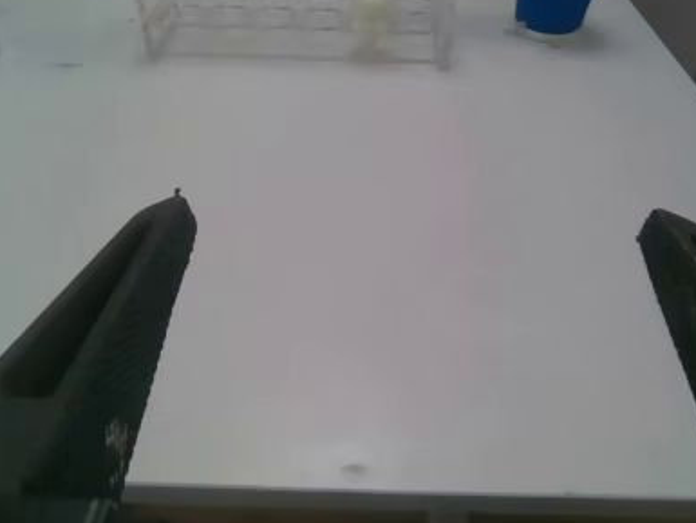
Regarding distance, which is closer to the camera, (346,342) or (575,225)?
(346,342)

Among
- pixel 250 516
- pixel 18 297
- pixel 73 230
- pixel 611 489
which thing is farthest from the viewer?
pixel 73 230

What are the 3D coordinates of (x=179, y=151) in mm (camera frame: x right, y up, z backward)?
(-108, 71, -382)

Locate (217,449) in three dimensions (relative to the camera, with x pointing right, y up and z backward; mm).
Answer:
(-52, -75, -239)

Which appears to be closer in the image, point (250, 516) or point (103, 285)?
point (103, 285)

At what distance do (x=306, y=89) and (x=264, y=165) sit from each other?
0.312ft

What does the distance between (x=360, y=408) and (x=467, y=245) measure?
11.7 cm

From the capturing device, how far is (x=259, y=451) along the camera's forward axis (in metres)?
0.238

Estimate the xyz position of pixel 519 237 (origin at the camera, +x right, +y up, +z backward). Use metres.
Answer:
(0.097, 0.013, -0.327)

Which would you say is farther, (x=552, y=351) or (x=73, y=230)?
(x=73, y=230)

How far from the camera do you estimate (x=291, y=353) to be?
0.272 metres

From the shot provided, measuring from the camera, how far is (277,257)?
315mm

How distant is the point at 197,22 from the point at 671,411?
1.438 ft

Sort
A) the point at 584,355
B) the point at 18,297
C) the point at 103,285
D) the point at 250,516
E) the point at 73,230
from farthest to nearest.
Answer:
the point at 73,230 > the point at 18,297 > the point at 584,355 > the point at 250,516 > the point at 103,285

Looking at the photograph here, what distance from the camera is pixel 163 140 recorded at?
1.278ft

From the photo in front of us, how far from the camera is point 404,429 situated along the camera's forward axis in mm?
245

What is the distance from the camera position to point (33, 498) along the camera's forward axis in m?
0.066

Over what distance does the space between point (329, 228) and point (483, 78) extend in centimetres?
20.9

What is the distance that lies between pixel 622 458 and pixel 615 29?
16.57 inches

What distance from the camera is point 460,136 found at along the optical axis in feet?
1.300

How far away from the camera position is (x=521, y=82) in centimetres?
44.8

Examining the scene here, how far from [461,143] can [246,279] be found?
0.585ft

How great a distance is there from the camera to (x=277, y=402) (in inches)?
9.98
